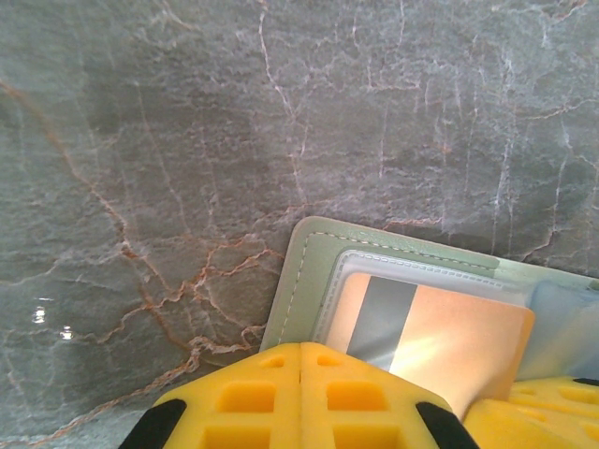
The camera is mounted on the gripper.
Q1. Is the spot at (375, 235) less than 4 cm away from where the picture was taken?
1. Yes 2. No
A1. 2

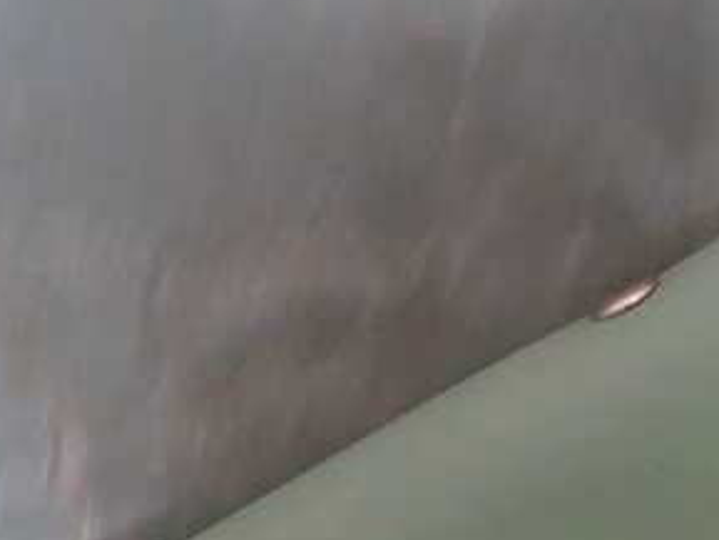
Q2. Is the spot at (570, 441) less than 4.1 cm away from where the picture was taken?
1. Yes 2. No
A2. 2

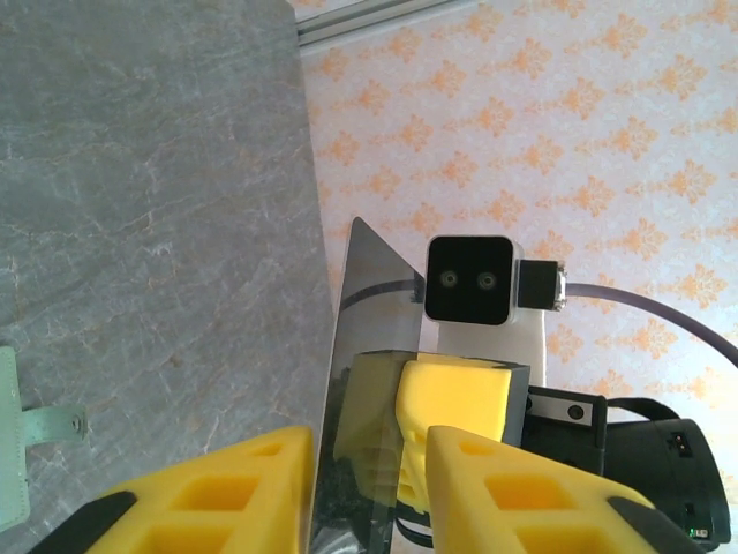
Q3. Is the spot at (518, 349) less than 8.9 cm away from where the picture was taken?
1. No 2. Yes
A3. 1

